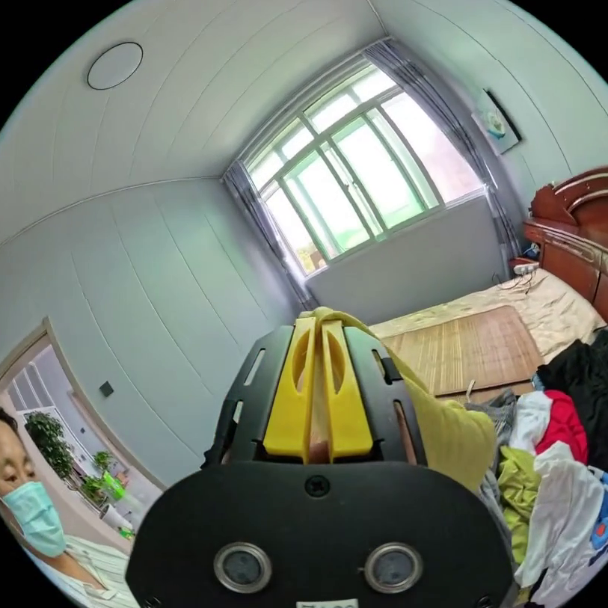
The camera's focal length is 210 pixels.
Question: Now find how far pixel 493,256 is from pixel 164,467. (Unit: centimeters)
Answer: Estimated: 384.7 centimeters.

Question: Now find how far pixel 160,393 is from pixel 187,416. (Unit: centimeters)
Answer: Estimated: 34.0 centimeters.

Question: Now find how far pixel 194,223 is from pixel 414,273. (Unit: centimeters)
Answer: Estimated: 283.7 centimeters.

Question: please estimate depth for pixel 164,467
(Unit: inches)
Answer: About 51.5 inches from the camera.

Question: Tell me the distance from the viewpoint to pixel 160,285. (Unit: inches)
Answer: Roughly 79.1 inches.

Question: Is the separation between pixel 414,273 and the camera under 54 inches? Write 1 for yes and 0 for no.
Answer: 0

